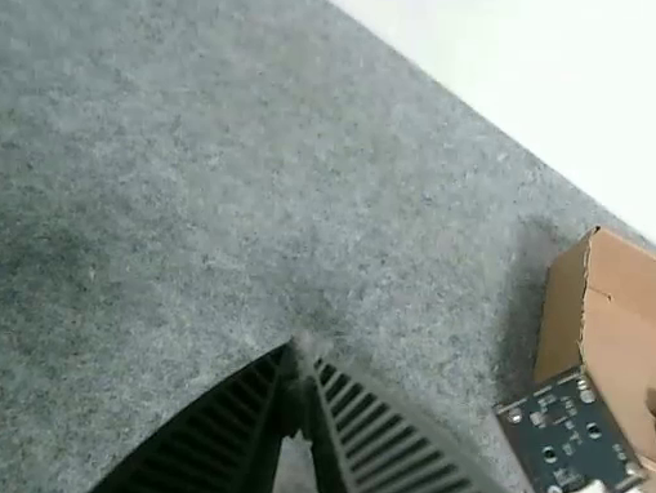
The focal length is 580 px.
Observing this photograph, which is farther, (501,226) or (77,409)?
(501,226)

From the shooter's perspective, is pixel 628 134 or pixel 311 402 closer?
pixel 311 402

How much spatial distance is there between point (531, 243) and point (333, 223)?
0.498 ft

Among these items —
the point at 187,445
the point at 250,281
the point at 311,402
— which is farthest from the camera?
the point at 250,281

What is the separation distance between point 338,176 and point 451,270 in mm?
97

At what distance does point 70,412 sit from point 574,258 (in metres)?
0.31

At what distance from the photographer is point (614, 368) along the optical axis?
1.240ft

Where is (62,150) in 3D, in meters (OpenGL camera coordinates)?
(-0.149, 0.054, -0.332)

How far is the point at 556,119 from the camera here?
1.490 ft

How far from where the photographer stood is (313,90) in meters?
0.43

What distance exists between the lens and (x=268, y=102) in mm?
407

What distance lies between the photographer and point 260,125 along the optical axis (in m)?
0.39

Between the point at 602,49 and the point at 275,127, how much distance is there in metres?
0.23

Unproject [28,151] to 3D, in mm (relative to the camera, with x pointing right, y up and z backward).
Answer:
(-164, 52, -325)

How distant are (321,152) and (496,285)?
0.15 metres

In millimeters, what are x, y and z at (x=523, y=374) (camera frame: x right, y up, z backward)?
(120, -78, -352)

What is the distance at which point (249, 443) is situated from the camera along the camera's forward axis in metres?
0.10

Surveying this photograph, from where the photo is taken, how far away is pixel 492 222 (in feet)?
1.36

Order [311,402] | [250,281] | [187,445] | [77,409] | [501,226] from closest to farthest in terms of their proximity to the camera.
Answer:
[187,445]
[311,402]
[77,409]
[250,281]
[501,226]

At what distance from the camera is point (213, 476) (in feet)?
0.29

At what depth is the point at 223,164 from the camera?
36.4 cm

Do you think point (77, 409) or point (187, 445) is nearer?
point (187, 445)

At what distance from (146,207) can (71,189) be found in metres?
0.04
